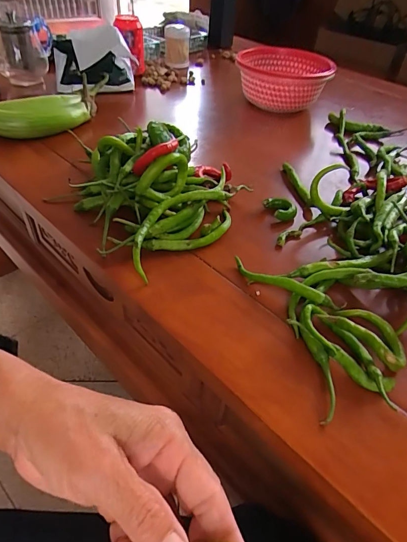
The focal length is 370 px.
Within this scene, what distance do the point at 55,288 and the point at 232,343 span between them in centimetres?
44.0

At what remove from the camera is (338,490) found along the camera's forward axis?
0.24m

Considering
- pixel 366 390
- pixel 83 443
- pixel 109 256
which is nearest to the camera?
pixel 83 443

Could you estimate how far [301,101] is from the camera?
0.68 metres

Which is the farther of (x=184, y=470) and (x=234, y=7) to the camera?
(x=234, y=7)

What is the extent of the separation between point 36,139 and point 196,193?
30.8 cm

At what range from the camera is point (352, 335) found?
301 millimetres

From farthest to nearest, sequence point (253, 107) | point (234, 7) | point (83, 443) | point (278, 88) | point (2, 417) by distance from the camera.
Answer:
point (234, 7), point (253, 107), point (278, 88), point (2, 417), point (83, 443)

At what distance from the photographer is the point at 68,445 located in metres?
0.17

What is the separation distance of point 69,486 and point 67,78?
0.75m

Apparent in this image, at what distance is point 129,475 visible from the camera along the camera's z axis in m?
0.16

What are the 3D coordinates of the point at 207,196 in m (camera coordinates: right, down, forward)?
(0.004, -0.082, 0.408)

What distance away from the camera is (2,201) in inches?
27.85

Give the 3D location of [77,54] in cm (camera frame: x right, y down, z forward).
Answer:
(-22.8, -39.2, 67.5)

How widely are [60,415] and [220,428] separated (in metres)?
0.30

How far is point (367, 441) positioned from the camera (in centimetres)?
26.0

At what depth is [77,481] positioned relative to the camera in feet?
0.52

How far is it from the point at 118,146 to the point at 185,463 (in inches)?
13.53

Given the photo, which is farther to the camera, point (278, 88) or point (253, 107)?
point (253, 107)

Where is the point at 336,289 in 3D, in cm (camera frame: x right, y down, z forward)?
(13.8, 1.9, 37.9)

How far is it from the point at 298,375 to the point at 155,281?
159 millimetres

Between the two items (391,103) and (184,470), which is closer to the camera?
(184,470)

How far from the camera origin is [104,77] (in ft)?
2.26
